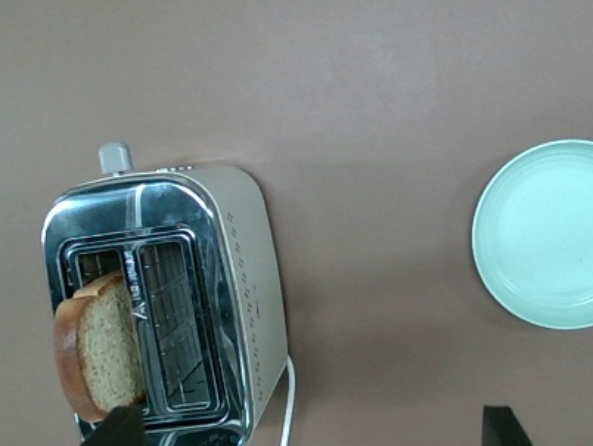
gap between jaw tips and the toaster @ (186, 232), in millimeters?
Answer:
312
